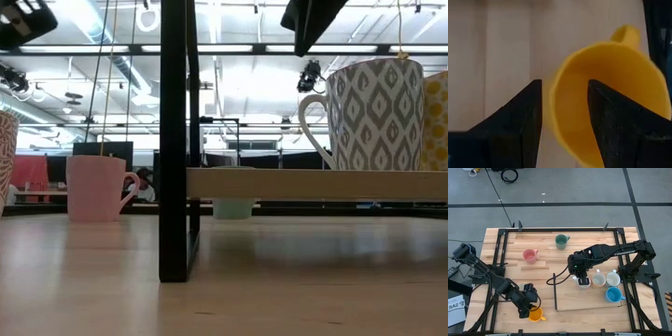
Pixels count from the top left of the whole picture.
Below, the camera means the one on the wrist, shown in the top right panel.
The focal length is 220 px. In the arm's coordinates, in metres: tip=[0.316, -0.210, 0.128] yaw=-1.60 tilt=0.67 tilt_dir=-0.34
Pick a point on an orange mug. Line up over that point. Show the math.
Orange mug: at (639, 83)
Going straight down, the gripper lands at: (551, 96)
Gap right in the picture: about 0.075 m
Gap up in the picture: about 0.012 m
Picture right, in the arm's axes = (cos(yaw), sin(yaw)) = (cos(-1.60), sin(-1.60)) = (-0.029, -1.000)
Picture up, in the arm's axes = (-sin(yaw), cos(yaw)) = (1.000, -0.029)
Move = gap right * picture right + gap up * picture up = 0.075 * (-0.029, -1.000) + 0.012 * (1.000, -0.029) = (0.010, -0.075) m
Goal = tip + move = (0.316, -0.210) + (0.010, -0.075) = (0.326, -0.285) m
Distance to move = sqrt(0.010^2 + (-0.075)^2) = 0.076 m
Lined up already (within 0.02 m)? 0.076 >= 0.02, so no
